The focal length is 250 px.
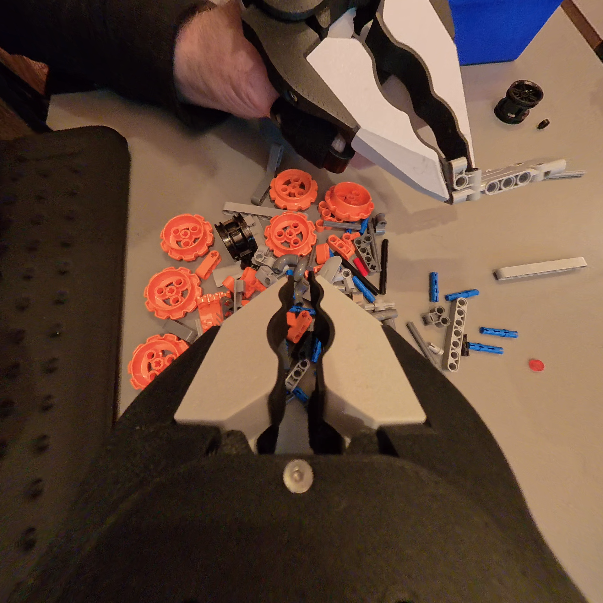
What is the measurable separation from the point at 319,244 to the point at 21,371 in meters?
0.21

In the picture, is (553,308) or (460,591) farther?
(553,308)

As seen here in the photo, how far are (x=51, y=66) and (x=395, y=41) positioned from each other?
0.31 m

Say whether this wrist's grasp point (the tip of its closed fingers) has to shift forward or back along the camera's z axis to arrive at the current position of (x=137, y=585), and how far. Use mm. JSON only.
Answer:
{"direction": "back", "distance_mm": 115}

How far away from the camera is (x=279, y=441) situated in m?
0.16

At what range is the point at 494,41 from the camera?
252mm

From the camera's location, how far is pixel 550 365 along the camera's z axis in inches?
7.10

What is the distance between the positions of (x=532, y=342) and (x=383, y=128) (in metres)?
0.18

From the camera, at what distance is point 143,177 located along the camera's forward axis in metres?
0.22

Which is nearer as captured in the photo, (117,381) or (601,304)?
(117,381)

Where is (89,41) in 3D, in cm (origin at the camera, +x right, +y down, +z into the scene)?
(-16.3, -19.9, 19.4)

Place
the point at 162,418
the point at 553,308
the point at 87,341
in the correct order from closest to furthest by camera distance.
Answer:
the point at 162,418
the point at 87,341
the point at 553,308

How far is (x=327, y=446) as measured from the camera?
16.3 centimetres

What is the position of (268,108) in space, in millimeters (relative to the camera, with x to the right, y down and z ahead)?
(-21, -119, 156)

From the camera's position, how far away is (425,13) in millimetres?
122

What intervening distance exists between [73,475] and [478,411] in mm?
250

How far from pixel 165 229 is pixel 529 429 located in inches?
11.45

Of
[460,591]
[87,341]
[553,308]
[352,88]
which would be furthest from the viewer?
[553,308]

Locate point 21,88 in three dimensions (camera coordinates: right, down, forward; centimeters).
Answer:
(-28.9, -22.0, 26.1)

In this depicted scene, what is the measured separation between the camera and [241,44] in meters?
0.15

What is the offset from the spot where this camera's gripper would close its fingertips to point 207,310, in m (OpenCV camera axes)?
(-0.069, 0.022, 0.032)

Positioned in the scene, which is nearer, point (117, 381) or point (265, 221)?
point (117, 381)

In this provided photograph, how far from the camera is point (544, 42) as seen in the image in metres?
0.29

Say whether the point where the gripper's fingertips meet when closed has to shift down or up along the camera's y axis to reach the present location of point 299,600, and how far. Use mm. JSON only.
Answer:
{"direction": "down", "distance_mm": 58}

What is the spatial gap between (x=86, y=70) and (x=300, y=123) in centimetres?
22.1

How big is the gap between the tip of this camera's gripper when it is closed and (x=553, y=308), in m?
0.20

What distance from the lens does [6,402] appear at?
14.8 cm
